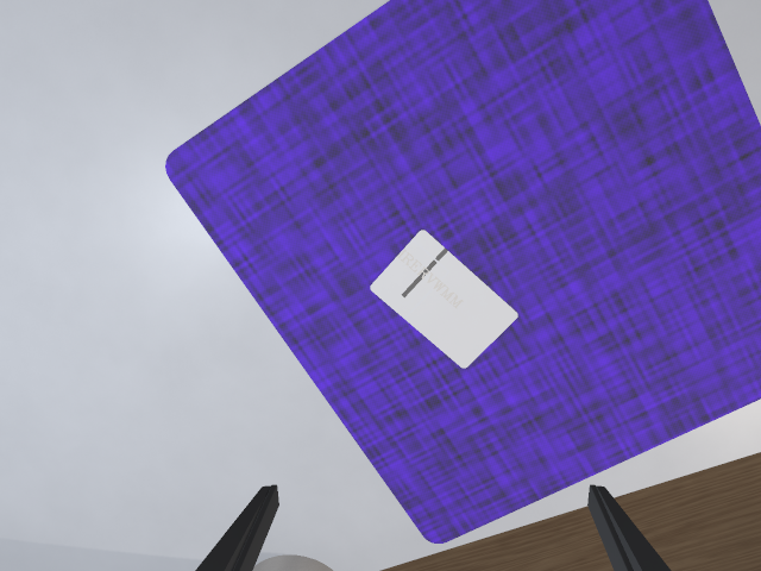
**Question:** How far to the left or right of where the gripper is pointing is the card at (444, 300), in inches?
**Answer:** Looks like 0.3 inches to the right.

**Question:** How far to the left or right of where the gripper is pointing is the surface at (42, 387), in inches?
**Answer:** Looks like 11.2 inches to the left.

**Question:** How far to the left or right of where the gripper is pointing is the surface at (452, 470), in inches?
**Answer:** Looks like 0.5 inches to the right.

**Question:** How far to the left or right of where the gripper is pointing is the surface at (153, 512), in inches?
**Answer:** Looks like 8.5 inches to the left.

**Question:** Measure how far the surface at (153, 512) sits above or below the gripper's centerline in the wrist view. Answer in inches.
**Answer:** I'd say 7.3 inches down.

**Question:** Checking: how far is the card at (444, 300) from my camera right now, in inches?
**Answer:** Depth: 13.3 inches.

